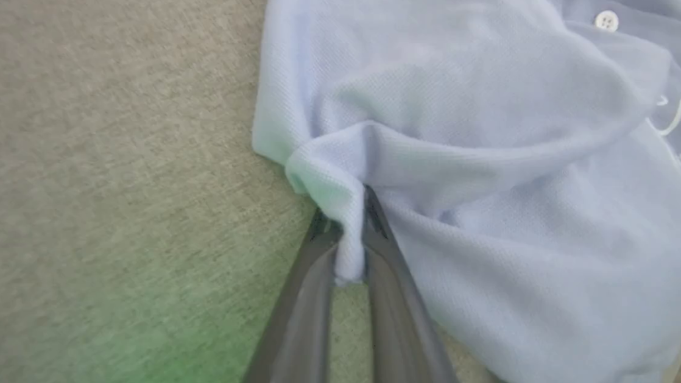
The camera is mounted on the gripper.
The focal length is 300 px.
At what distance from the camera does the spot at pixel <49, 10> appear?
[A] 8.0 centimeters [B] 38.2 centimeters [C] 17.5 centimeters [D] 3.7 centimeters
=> A
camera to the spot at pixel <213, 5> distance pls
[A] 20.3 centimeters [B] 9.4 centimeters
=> B
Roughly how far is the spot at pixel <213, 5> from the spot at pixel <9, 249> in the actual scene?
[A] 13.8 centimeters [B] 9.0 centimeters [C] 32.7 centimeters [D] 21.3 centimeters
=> B
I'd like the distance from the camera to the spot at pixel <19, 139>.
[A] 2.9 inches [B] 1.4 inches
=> A
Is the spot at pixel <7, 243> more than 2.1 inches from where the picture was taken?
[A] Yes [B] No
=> A
